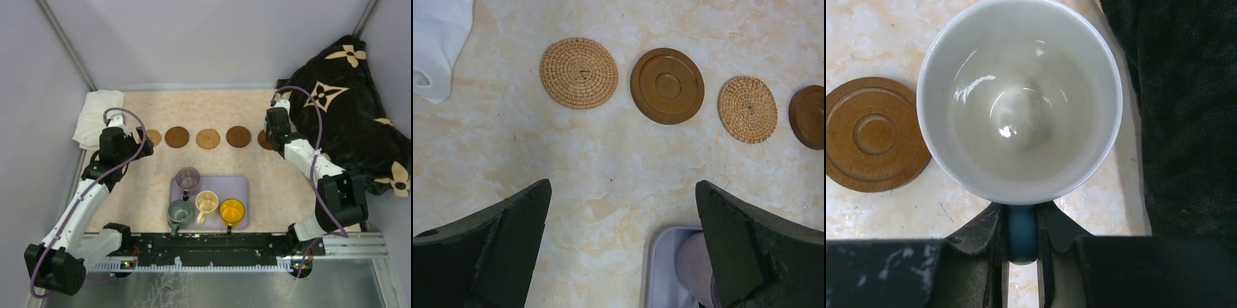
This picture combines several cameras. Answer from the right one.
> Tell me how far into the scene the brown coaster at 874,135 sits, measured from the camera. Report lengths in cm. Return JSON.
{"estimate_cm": 23.8}
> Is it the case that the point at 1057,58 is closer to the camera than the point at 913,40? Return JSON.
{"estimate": true}
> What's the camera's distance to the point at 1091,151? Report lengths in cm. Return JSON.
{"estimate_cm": 10.9}
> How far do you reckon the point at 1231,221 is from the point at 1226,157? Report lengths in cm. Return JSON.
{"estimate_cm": 4.2}
